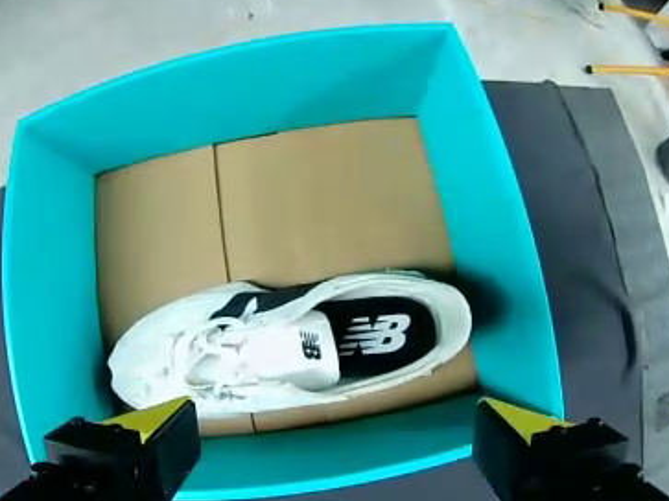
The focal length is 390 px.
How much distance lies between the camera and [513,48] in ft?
4.398

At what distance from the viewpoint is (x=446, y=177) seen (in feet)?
1.102

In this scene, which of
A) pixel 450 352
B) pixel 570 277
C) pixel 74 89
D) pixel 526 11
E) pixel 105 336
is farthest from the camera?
pixel 526 11

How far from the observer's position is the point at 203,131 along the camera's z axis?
342 mm

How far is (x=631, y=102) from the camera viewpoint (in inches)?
50.98

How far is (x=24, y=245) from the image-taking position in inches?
9.26

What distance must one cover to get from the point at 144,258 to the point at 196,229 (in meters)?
0.061

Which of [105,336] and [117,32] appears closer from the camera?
[105,336]

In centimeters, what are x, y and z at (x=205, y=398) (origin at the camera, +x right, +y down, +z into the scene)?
(-9.0, 10.3, 24.6)

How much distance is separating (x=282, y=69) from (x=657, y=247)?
48.0 cm

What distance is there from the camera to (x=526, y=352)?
0.237 meters

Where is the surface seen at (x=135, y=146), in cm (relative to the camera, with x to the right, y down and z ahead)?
(-19.5, -10.3, 33.5)

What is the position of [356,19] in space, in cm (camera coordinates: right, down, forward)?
(8.6, -92.8, 135.5)

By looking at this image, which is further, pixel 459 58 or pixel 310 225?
pixel 310 225

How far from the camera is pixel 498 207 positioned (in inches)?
9.86

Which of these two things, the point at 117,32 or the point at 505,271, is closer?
the point at 505,271

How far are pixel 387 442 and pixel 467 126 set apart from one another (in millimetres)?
236

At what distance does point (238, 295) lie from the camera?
0.295 meters

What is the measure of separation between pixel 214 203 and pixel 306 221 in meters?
0.092

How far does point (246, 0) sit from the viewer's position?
138.1cm

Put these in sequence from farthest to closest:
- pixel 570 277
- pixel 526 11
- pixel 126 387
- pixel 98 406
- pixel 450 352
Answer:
1. pixel 526 11
2. pixel 570 277
3. pixel 98 406
4. pixel 126 387
5. pixel 450 352

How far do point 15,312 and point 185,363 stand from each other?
5.54 inches

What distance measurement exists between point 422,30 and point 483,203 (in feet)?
0.460
